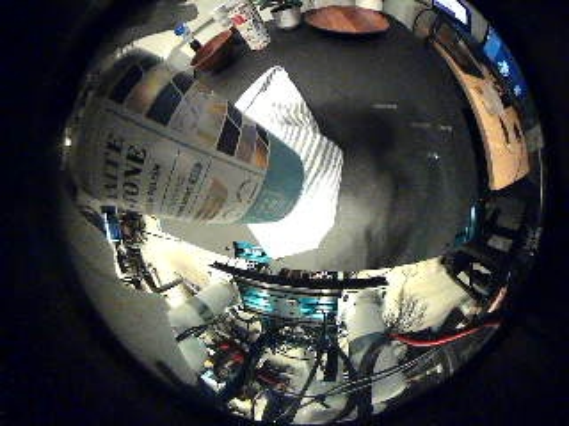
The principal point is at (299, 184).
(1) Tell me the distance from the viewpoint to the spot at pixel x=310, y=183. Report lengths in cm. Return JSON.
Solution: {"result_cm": 18.5}
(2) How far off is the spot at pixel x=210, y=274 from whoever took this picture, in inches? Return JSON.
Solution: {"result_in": 14.0}
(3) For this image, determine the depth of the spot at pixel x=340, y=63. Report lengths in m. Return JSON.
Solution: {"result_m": 0.247}
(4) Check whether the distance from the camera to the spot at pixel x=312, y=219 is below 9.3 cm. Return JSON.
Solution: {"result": false}
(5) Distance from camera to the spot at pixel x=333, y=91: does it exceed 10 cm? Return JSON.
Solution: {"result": true}
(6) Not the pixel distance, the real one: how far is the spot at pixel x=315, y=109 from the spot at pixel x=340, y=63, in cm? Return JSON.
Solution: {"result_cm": 15.3}
